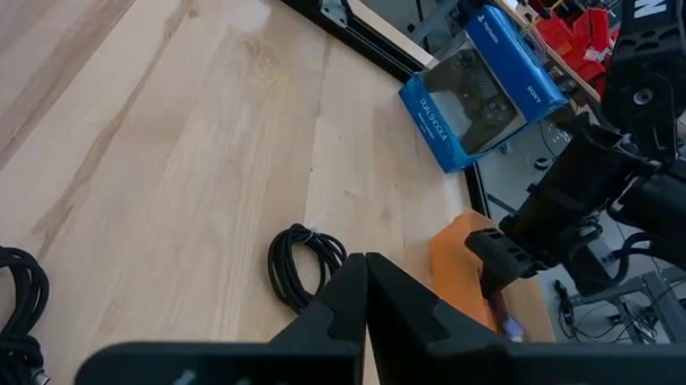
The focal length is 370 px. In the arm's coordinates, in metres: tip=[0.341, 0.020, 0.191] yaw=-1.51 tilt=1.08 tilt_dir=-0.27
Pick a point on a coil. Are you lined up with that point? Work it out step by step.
Coil: pixel (303, 267)
Where the gripper would land, going straight down: (190, 379)
Error right in the picture ~ 0.083 m
Error up in the picture ~ 0.106 m
Picture right, in the arm's axes = (cos(yaw), sin(yaw)) = (cos(-1.51), sin(-1.51)) = (0.061, -0.998)
Picture up, in the arm's axes = (-sin(yaw), cos(yaw)) = (0.998, 0.061)
Move = error right * picture right + error up * picture up = 0.083 * (0.061, -0.998) + 0.106 * (0.998, 0.061) = (0.111, -0.076) m
New position = tip + move = (0.341, 0.020) + (0.111, -0.076) = (0.452, -0.056) m
Length of the move = sqrt(0.111**2 + (-0.076)**2) = 0.135 m
Lined up (within 0.02 m)? 0.135 >= 0.02, so no
